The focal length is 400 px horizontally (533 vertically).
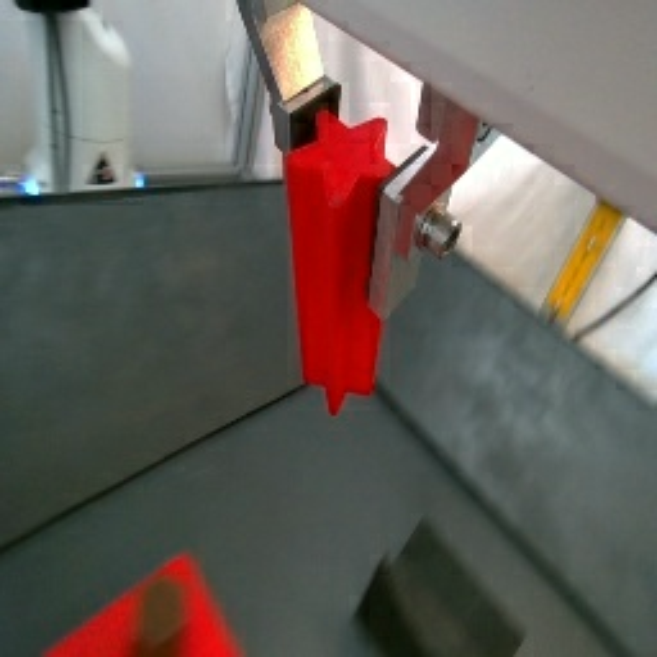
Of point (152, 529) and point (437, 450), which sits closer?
point (152, 529)

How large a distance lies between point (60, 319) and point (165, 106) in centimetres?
67.4

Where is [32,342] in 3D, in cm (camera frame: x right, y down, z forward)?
(-25.4, 0.7, 35.0)

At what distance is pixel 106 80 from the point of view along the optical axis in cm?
50.2

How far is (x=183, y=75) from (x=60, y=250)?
67.0 centimetres

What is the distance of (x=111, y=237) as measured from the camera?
0.402 meters

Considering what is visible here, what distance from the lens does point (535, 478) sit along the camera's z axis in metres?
0.500

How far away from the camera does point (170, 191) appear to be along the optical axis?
45.0cm

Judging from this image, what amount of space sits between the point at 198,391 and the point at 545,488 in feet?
1.406

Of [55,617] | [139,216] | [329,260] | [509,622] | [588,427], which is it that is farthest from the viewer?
[588,427]

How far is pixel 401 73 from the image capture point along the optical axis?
711mm

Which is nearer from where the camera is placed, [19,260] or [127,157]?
[19,260]

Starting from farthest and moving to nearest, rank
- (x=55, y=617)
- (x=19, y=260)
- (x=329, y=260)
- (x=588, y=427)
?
1. (x=588, y=427)
2. (x=19, y=260)
3. (x=55, y=617)
4. (x=329, y=260)

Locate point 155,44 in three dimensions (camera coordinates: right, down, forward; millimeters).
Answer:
(-352, -457, 847)

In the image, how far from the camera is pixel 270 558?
39.2cm

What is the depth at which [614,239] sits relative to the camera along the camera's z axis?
0.559 m

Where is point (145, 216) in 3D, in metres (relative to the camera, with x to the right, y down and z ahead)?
(-0.187, -0.092, 0.426)

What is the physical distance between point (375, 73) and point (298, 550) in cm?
63.6

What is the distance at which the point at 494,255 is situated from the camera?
65.2 cm

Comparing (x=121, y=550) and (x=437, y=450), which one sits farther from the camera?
(x=437, y=450)

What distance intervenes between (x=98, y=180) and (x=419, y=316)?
1.572ft

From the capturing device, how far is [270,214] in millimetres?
536

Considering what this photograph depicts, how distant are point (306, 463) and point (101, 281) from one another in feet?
0.876
